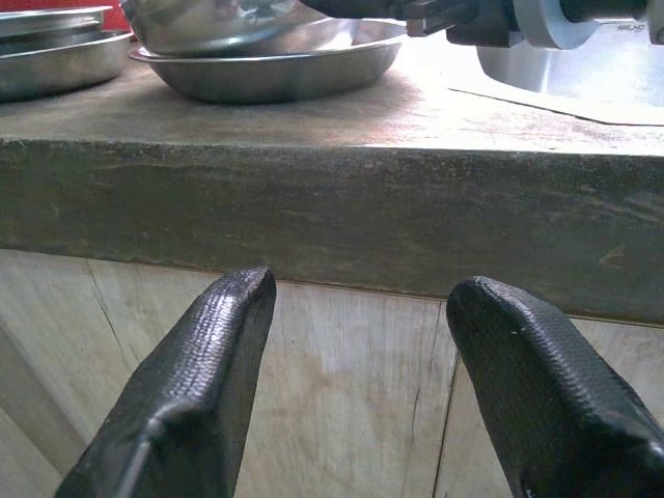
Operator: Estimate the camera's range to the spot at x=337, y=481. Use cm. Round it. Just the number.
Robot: 40
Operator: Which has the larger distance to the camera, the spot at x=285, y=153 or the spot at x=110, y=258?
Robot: spot at x=110, y=258
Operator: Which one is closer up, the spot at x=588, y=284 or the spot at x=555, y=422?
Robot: spot at x=555, y=422
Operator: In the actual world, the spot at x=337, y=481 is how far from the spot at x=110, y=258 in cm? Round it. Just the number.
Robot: 30
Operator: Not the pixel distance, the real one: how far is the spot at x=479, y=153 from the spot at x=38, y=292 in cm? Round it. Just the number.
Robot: 35
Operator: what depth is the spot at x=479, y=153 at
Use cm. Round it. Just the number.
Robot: 17
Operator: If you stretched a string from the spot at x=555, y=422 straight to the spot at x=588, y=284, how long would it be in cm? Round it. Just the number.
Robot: 15
